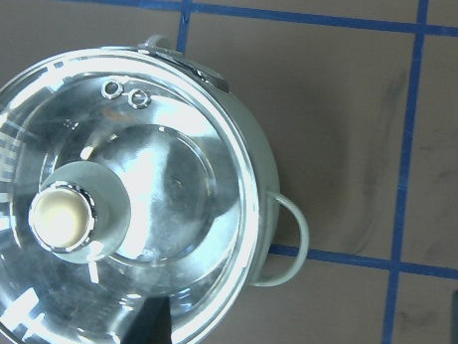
Input: From the wrist camera, does the lid show up left or right of the gripper?
Output: left
Input: Looking at this photo, what's the depth of the lid?
Output: 31 cm
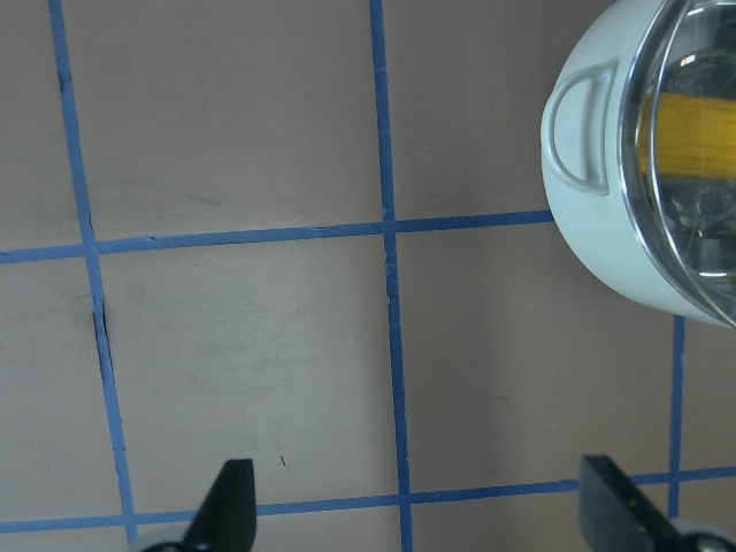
Input: From the wrist camera, does the lid show up left or right of the gripper?
Output: right
Input: Looking at this photo, what's the depth of the lid?
Output: 33 cm
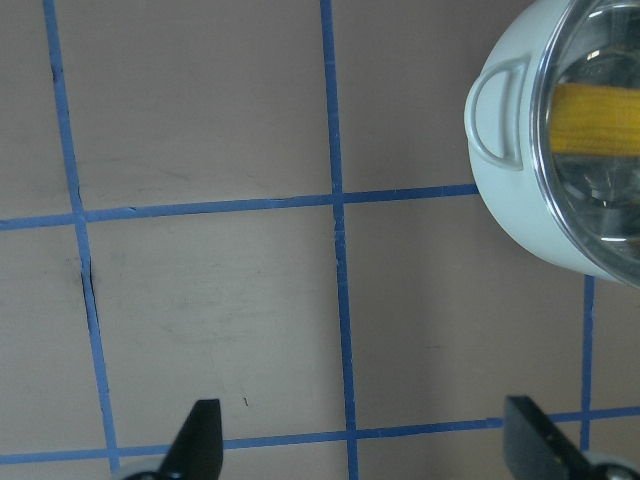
Input: From the wrist camera, does the lid show up left or right of the gripper?
Output: right
Input: Looking at this photo, what's the depth of the lid?
Output: 33 cm
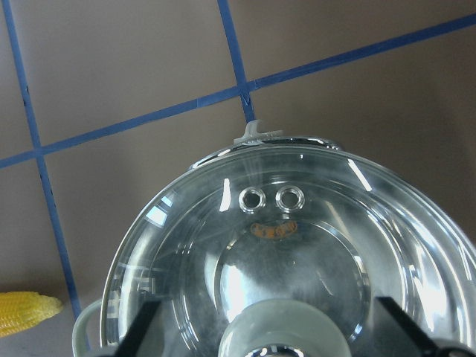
Input: From the wrist camera, does the corn show up left or right of the gripper?
Output: left
Input: Looking at this photo, what's the depth of the corn?
Output: 35 cm
